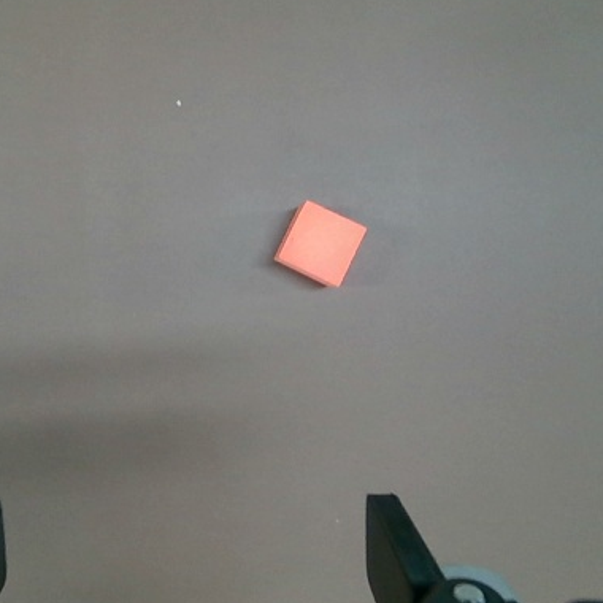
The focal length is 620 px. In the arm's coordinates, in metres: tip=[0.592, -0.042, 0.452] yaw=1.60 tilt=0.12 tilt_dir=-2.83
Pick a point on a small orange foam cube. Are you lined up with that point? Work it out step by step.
Small orange foam cube: at (322, 240)
Going straight down, the gripper lands at: (226, 341)
Offset right in the image ≈ 0.091 m
Offset up in the image ≈ 0.096 m
Image right, in the arm's axes = (cos(yaw), sin(yaw)) = (cos(1.60), sin(1.60)) = (-0.029, 1.000)
Image up, in the arm's axes = (-sin(yaw), cos(yaw)) = (-1.000, -0.029)
Move = offset right × image right + offset up × image up = 0.091 × (-0.029, 1.000) + 0.096 × (-1.000, -0.029) = (-0.099, 0.088) m
New position = tip + move = (0.592, -0.042) + (-0.099, 0.088) = (0.493, 0.046) m
Distance to move = √((-0.099)² + 0.088²) = 0.132 m
Lined up (within 0.02 m)? 0.132 ≥ 0.02, so no
